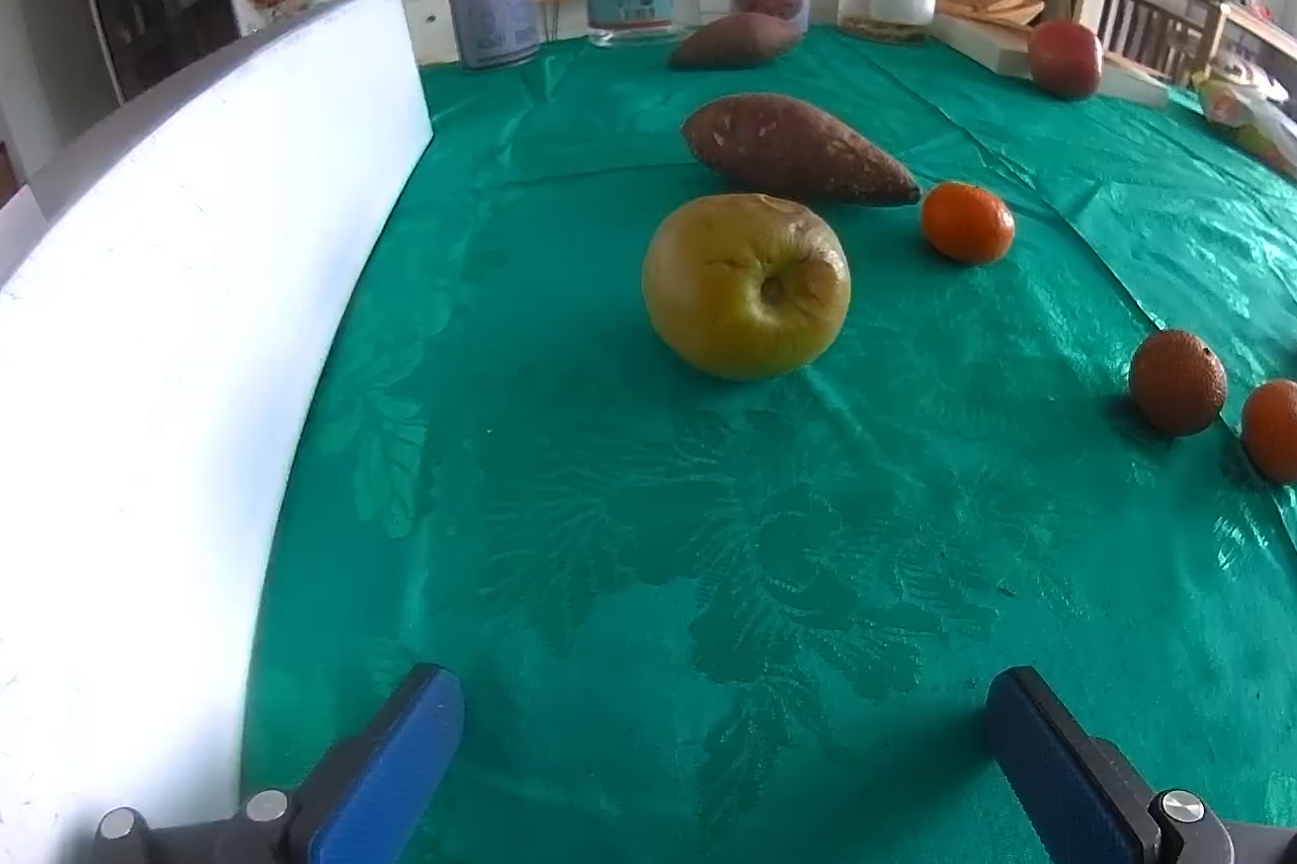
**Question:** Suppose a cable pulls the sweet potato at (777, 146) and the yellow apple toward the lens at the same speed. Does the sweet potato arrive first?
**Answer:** no

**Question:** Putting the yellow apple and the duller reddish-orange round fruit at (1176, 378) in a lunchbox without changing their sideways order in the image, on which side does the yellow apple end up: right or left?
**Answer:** left

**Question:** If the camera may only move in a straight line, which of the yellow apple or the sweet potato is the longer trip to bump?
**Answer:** the sweet potato

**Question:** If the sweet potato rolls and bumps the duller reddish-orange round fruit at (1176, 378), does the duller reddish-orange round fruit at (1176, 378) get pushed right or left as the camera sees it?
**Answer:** right

